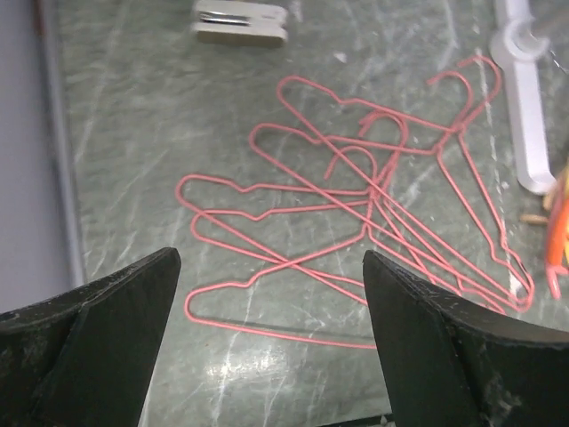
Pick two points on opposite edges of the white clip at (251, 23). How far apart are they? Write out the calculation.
Physical span ≈ 9.8 cm
Opposite edges: (196, 20), (285, 26)
Span in pixels = √((285 − 196)² + (26 − 20)²) = 89 px
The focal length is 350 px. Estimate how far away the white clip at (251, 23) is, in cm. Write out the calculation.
Depth = focal length × physical span / span in pixels = 350 × 9.8 / 89 = 38.5 cm
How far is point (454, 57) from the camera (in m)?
0.432
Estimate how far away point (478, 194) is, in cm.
43.1
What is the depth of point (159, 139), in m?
0.397
